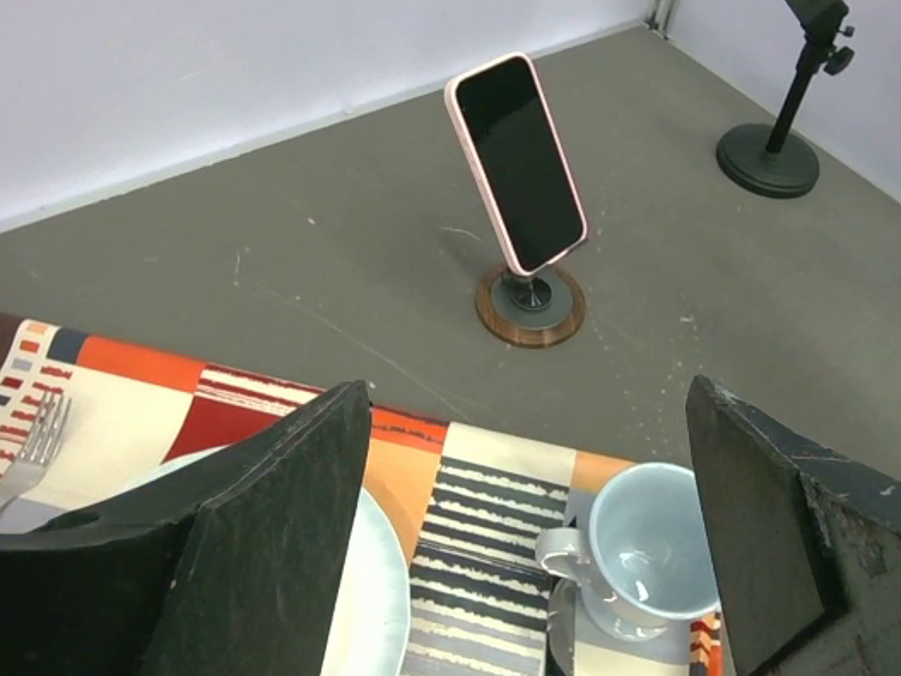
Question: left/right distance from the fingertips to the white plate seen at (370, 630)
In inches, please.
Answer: 3.4 in to the left.

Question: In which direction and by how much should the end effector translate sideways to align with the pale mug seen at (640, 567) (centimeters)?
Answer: It comes to 7.3 cm to the right.

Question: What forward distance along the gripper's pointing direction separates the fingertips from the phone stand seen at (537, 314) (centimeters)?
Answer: Approx. 27.7 cm.

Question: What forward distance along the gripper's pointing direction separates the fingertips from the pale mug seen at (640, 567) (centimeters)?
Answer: 6.6 cm.

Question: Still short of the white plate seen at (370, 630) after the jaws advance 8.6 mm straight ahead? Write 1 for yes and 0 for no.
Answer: 1

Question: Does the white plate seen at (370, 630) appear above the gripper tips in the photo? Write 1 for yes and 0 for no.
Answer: 0.

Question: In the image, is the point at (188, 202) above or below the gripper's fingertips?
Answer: In the image, the point at (188, 202) is above the gripper's fingertips.

